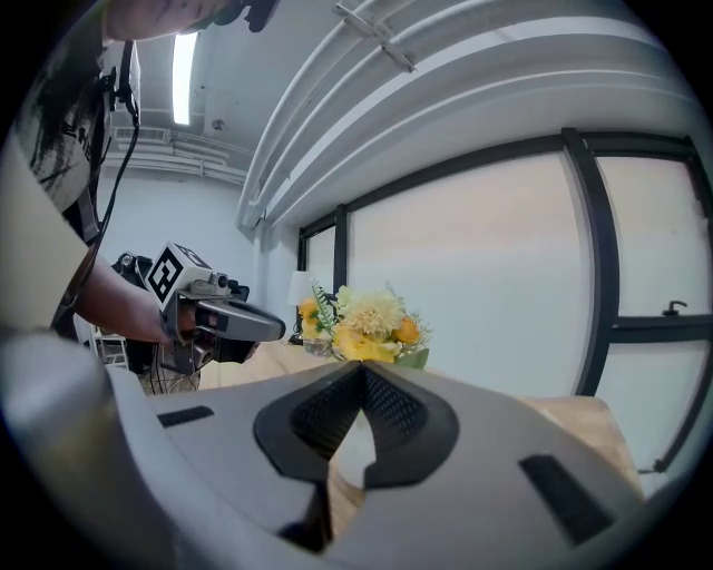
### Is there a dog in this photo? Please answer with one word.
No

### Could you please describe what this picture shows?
A fisheye view from a gripper shows its closed grey and black jaws in front of a yellow and orange flower arrangement on a wooden table, with a person holding a similar device at the left and large framed windows on the right.

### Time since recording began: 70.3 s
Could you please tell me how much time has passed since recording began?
70.3 seconds

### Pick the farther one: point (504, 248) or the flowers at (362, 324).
Point (504, 248)

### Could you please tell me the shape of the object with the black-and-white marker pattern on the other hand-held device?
It is a cube.

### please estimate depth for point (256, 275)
229.4 cm

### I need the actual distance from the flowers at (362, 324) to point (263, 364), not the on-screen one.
60.7 cm

